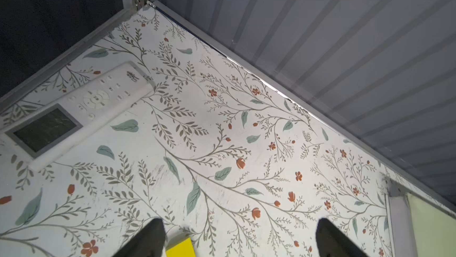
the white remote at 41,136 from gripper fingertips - 9.4 in
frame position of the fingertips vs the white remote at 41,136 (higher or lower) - lower
